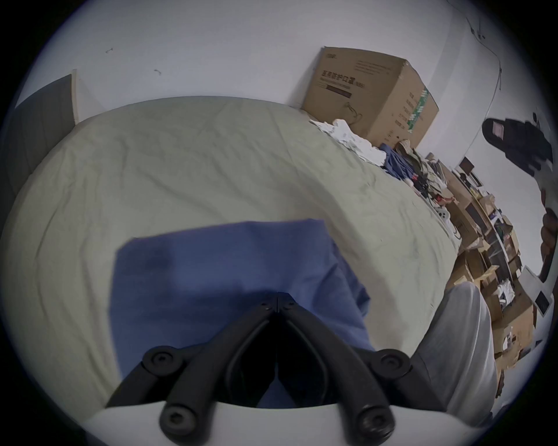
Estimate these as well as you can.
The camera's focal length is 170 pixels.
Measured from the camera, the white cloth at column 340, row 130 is 612 millimetres away.
